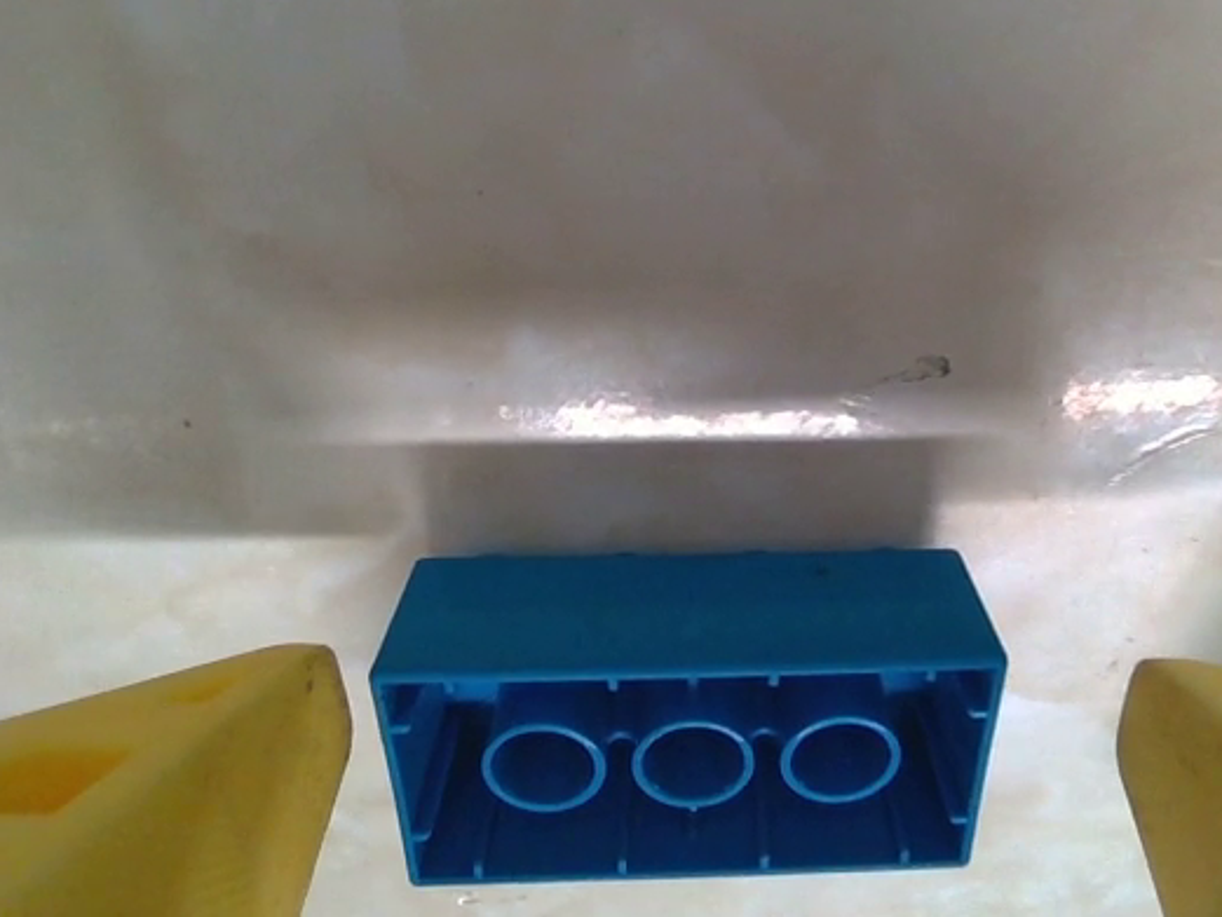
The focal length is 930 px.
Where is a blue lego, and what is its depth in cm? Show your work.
Location: (627, 716)
Edge pixels: (380, 723), (998, 702)
Span in the image = sqrt((998 - 380)**2 + (723 - 702)**2) = 618 px
Physical span ~ 6.3 cm
Distance = focal length * physical span / span in the image = 930 * 6.3 / 618 = 9.5 cm
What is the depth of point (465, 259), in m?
0.10
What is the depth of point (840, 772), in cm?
10.1
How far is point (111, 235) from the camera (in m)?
0.09
